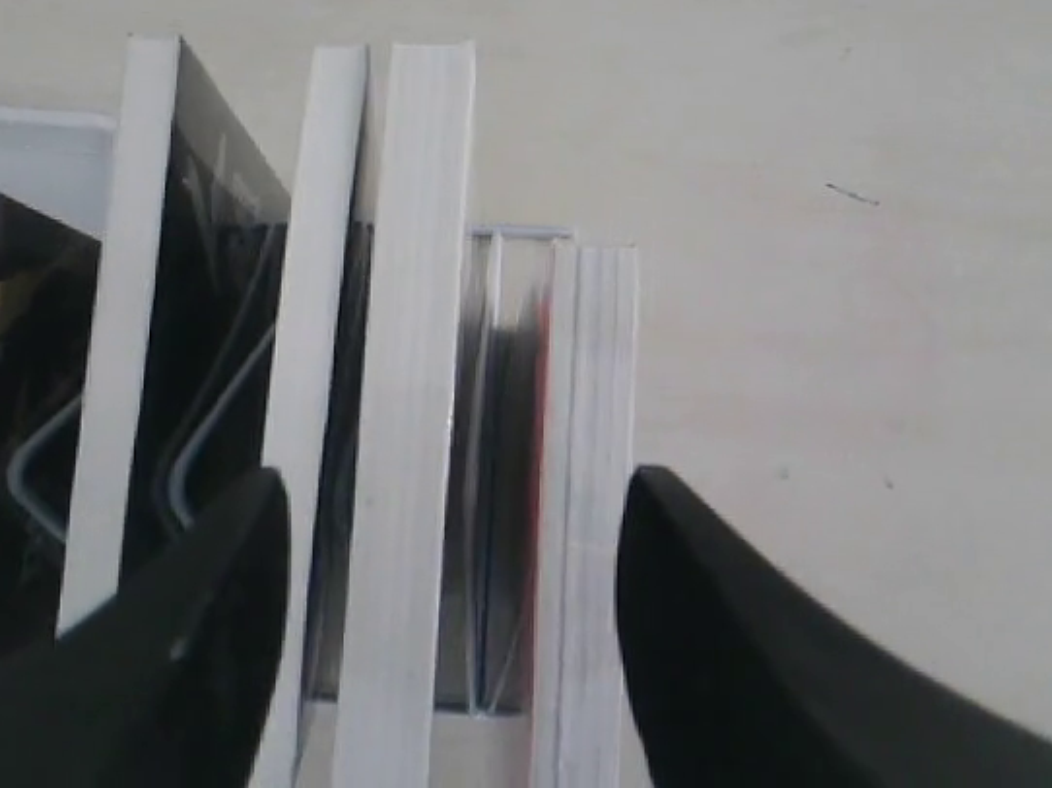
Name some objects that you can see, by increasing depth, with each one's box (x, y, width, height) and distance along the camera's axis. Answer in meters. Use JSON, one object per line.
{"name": "white book", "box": [530, 246, 109, 542], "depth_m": 0.179}
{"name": "white book", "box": [332, 45, 144, 743], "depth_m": 0.181}
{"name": "white book", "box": [252, 47, 117, 741], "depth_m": 0.186}
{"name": "white book", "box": [60, 37, 229, 592], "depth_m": 0.213}

